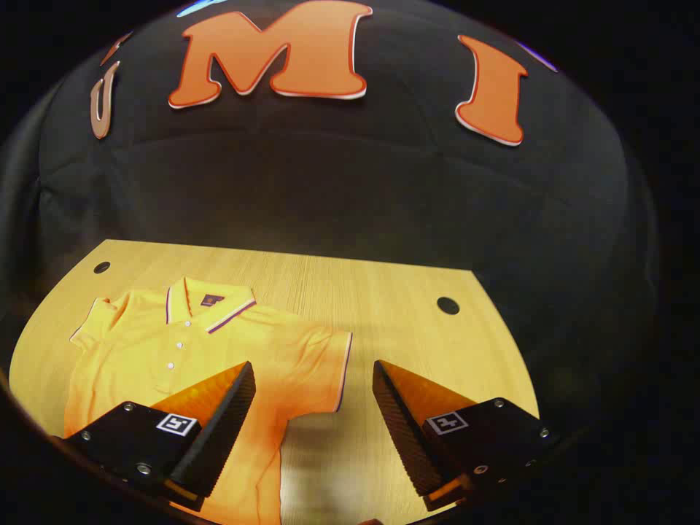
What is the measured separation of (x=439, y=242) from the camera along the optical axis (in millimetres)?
512

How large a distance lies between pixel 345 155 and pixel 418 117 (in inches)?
6.09

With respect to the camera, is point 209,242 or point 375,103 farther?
point 209,242

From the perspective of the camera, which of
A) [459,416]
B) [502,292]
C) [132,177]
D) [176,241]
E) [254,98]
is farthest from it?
[502,292]

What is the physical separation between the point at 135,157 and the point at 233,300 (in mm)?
448

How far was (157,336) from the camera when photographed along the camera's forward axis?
0.812ft

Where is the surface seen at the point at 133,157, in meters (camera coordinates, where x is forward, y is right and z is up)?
(0.303, -0.469, 0.283)

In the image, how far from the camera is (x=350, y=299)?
418mm

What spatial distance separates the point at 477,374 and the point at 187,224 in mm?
682

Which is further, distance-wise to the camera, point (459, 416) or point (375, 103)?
point (375, 103)

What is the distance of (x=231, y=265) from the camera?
45.6 cm

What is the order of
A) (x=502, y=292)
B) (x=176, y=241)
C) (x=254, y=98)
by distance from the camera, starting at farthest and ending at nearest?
(x=502, y=292)
(x=176, y=241)
(x=254, y=98)

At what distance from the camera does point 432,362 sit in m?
0.309

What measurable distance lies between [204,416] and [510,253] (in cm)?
66.9

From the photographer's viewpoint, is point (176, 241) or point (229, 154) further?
point (176, 241)

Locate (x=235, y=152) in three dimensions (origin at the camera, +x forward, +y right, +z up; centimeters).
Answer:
(34.5, -19.9, 23.3)

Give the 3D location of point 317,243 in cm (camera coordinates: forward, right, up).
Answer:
(51.2, -7.1, 4.7)

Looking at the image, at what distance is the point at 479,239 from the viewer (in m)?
0.504

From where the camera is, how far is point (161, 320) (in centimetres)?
27.9

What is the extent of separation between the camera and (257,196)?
0.419m

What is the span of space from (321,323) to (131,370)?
0.306 m

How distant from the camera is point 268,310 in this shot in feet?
1.184

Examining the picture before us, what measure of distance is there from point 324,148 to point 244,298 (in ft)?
1.057
